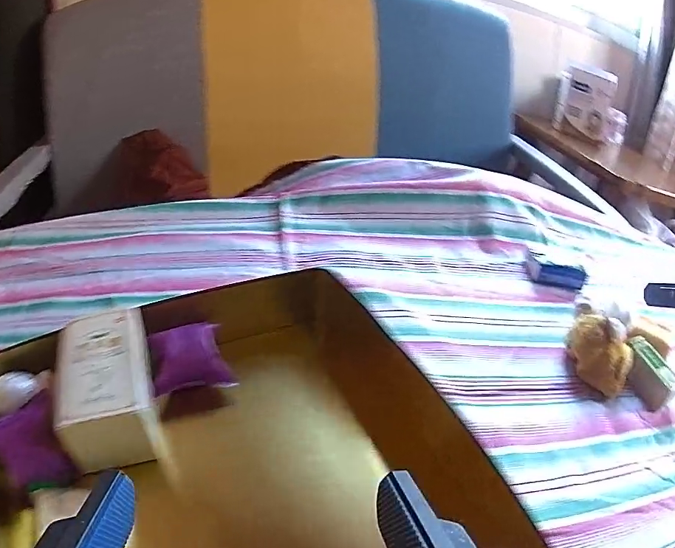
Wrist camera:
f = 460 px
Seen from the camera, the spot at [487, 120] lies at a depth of 1090 mm.
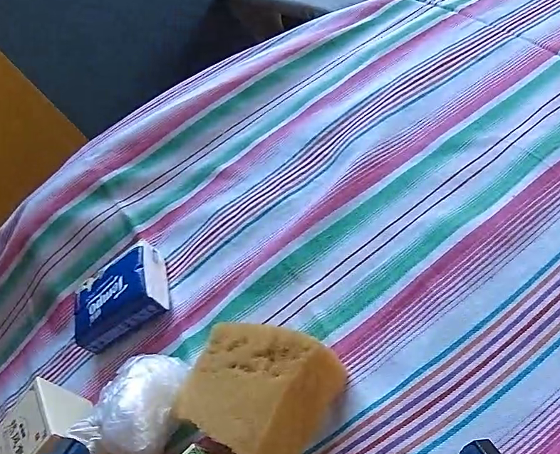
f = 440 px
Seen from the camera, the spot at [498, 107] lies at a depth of 255 mm.
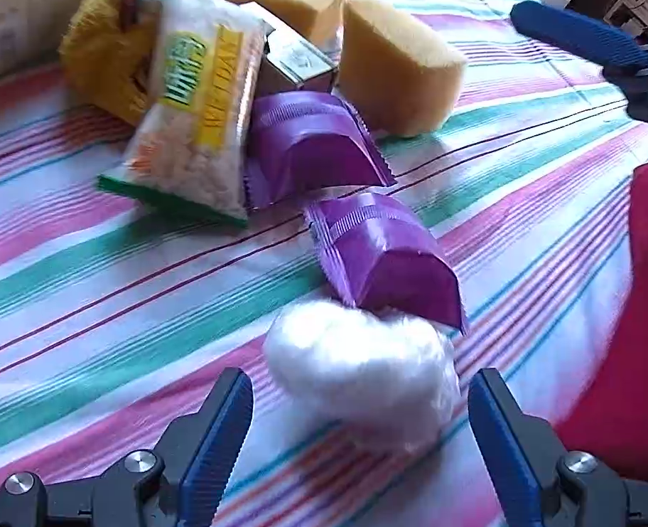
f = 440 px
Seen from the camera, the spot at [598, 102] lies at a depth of 396 mm.
